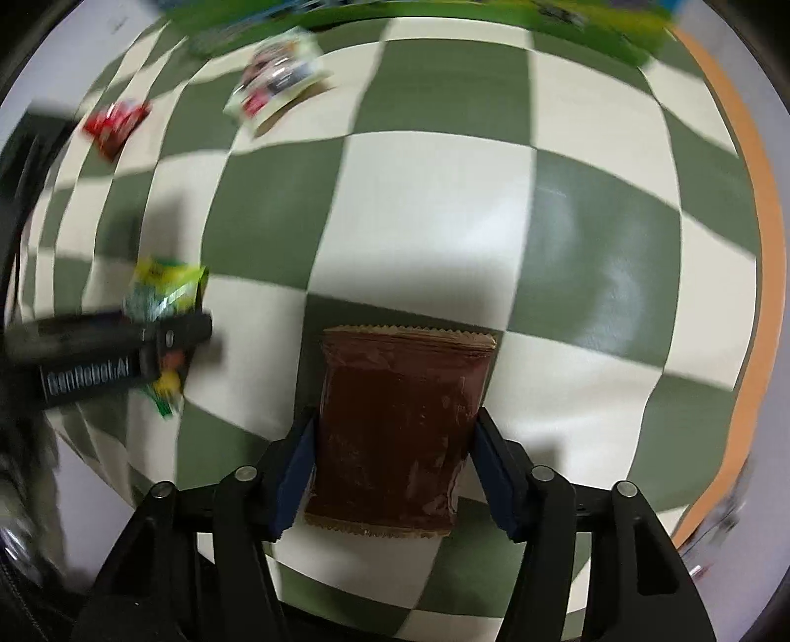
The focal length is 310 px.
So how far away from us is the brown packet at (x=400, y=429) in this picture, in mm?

About 94 millimeters.

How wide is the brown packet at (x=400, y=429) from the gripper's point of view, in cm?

roughly 5.0 centimeters

